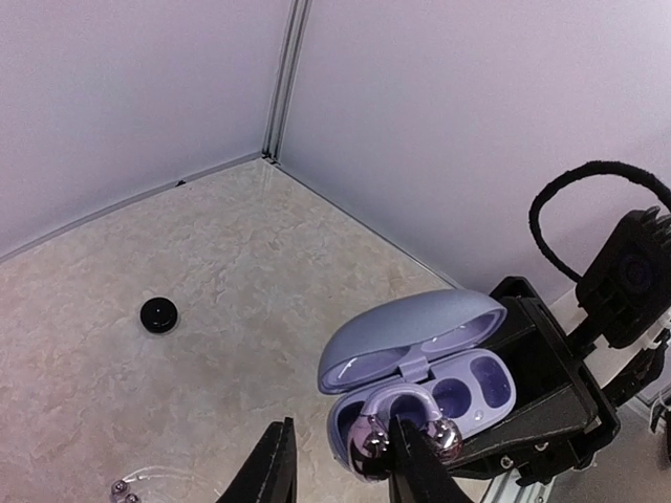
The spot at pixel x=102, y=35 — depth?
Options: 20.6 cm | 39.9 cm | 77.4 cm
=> 39.9 cm
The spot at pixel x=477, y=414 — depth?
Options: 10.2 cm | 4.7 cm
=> 10.2 cm
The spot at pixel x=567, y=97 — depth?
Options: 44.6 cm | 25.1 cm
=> 44.6 cm
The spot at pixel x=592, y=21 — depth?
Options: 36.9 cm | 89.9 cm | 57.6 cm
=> 36.9 cm
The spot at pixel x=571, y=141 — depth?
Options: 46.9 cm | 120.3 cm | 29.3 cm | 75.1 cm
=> 46.9 cm
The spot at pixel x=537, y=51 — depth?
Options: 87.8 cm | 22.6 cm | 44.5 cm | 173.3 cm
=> 44.5 cm
